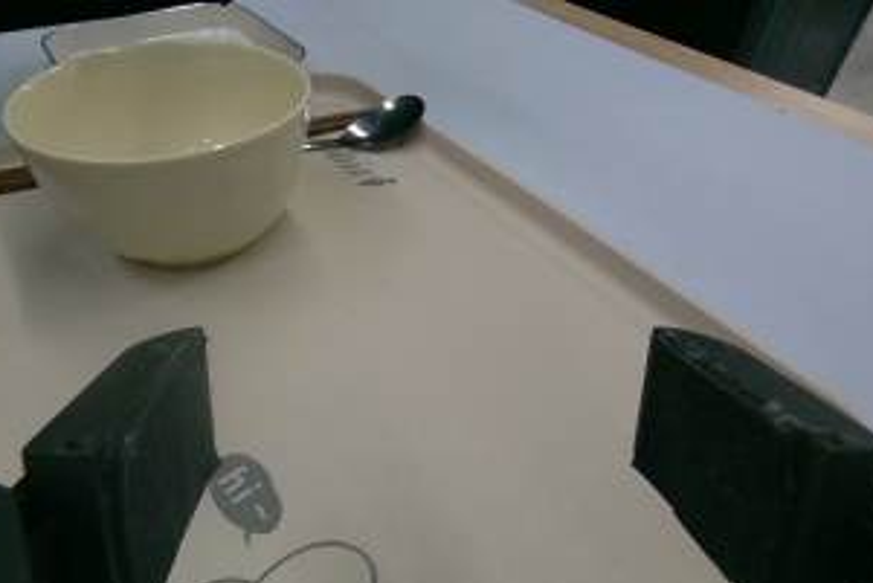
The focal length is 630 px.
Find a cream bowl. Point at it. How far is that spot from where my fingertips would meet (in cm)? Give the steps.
Where the fingertips would meet: pixel (440, 384), depth ~ 11.2 cm
Cream bowl: pixel (160, 137), depth ~ 31.5 cm
Forward = object depth - fingertip depth = 31.5 - 11.2 = 20.3 cm
Right of the fingertips ~ -12.4 cm
Down from the fingertips ~ -11.2 cm
Straight-line distance = sqrt(forward**2 + right**2 + down**2) = sqrt(20.3**2 + (-12.4)**2 + (-11.2)**2) = 26.3 cm
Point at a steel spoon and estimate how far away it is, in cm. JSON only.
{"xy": [381, 123], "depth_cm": 35.4}
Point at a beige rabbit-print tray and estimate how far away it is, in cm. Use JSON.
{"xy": [430, 335], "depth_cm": 25.0}
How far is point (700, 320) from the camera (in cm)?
24.7
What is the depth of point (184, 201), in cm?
23.5
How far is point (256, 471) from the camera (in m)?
0.20
